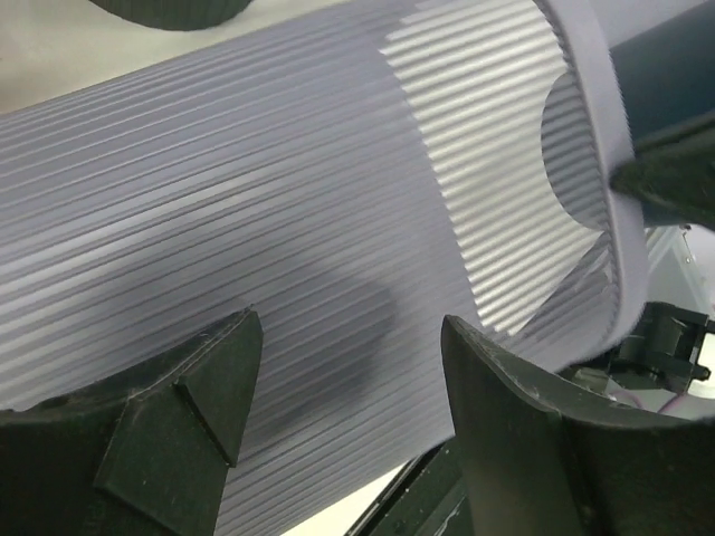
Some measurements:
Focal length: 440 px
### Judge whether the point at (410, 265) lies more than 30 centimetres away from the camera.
No.

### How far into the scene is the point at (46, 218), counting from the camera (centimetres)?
Approx. 12.7 centimetres.

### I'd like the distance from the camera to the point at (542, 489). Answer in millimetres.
Approx. 64 millimetres.

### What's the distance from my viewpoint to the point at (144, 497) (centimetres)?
Approx. 7.3 centimetres.

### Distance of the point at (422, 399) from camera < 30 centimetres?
Yes.

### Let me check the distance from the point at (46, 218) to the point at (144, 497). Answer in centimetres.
Approx. 9.4 centimetres.

